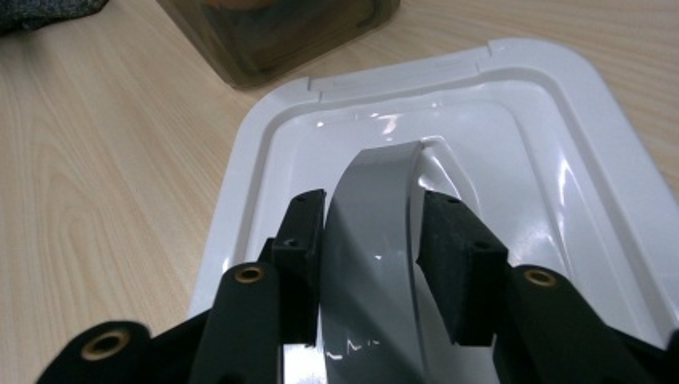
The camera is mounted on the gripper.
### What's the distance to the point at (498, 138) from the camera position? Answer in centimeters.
15.3 cm

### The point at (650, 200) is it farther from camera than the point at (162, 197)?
No

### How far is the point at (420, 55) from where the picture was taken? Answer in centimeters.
19.4 cm

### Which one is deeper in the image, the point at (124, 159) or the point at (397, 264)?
The point at (124, 159)

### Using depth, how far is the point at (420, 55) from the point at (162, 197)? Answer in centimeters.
16.2 cm

